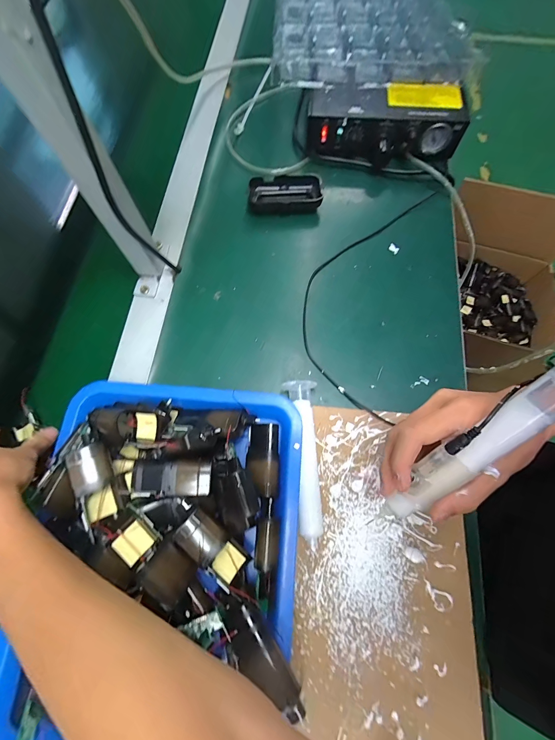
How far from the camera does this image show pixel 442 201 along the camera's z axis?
1.568ft

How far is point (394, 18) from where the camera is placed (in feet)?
2.044

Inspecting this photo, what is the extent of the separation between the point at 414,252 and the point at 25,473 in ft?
1.738

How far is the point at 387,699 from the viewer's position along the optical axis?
289 mm

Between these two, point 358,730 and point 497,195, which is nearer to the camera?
point 358,730

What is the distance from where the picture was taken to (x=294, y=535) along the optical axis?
31.1 centimetres

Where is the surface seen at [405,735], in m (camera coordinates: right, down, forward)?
(0.115, 0.328, 0.280)

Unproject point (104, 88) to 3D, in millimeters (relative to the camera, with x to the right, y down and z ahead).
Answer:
(-334, -542, 601)

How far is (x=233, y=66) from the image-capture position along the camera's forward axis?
0.597 m

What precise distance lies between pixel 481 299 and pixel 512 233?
0.210 meters

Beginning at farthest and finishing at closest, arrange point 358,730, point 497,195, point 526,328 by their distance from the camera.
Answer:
point 526,328 → point 497,195 → point 358,730

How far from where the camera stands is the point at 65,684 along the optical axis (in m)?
0.175

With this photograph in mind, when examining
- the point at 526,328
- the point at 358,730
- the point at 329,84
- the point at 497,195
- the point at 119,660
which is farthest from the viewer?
the point at 526,328

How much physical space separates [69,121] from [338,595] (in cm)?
48.7

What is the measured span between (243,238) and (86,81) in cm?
48.7

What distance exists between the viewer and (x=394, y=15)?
2.041ft

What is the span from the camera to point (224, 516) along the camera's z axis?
1.015 ft

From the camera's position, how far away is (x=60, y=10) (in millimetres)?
516

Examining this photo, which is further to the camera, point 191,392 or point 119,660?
point 191,392

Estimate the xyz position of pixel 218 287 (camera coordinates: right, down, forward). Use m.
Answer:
(-0.084, -0.117, 0.442)

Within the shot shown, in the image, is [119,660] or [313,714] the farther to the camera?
[313,714]

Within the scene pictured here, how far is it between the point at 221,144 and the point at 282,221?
182 mm

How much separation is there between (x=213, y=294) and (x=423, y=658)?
1.535 ft
